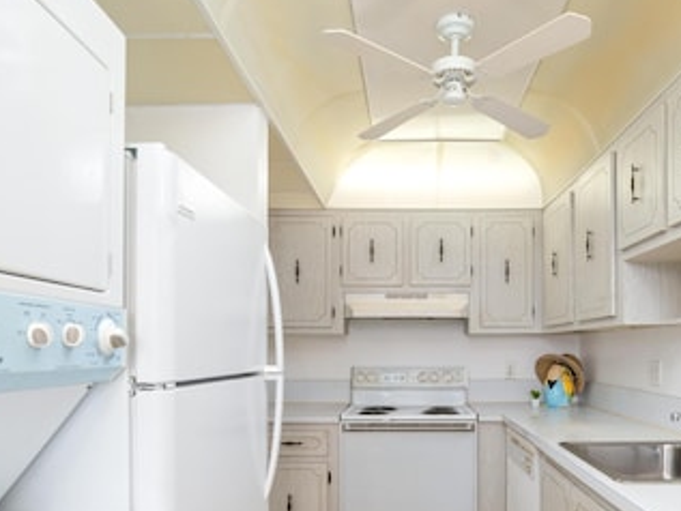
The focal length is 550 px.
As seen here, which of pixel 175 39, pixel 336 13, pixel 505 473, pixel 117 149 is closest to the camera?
pixel 117 149

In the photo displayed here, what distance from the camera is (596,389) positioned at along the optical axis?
10.6 feet

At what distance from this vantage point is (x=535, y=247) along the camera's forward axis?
3.63 metres

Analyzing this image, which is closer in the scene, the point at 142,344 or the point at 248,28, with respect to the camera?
the point at 142,344

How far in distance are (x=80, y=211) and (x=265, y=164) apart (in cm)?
125

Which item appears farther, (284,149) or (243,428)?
(284,149)

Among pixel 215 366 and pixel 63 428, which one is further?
pixel 215 366

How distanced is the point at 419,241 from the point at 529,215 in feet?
2.49

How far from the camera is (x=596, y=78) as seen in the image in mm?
2678

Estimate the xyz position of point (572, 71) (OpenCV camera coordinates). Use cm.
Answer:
(117, -89, 274)

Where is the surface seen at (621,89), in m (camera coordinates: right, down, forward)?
(1.33, -0.77, 2.54)

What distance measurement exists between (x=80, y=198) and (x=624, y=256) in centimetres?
197

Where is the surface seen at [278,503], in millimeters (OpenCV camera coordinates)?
(-351, 1483, 3202)

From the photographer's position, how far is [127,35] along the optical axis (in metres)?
1.84

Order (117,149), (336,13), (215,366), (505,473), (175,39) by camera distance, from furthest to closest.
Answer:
(505,473)
(336,13)
(175,39)
(215,366)
(117,149)

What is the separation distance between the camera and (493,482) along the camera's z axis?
3.08 meters

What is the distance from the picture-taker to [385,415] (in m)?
3.32

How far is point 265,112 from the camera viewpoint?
2314mm

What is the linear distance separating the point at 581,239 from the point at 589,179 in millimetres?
302

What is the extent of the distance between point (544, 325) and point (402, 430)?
117 centimetres

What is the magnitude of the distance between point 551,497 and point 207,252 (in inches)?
64.5

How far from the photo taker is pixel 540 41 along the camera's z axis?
5.91 feet

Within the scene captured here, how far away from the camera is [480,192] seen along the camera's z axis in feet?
12.8
